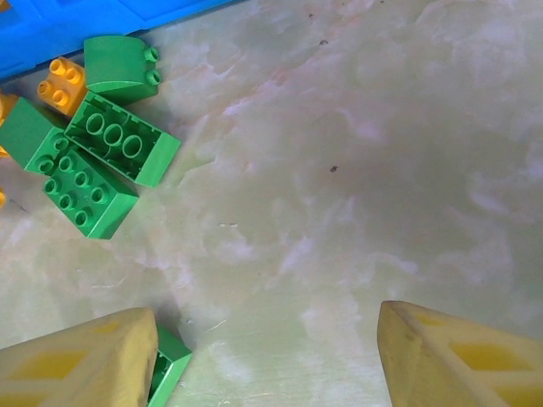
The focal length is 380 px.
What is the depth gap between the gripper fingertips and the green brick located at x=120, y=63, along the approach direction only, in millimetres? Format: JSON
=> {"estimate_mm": 158}
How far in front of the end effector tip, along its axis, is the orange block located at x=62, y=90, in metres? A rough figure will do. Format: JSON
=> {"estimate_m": 0.17}
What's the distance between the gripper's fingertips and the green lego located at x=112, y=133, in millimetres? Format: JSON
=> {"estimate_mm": 165}
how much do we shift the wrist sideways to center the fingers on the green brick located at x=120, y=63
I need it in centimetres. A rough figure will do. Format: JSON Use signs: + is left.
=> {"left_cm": 8}
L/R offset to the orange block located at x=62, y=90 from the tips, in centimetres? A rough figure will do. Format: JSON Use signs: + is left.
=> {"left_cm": 13}
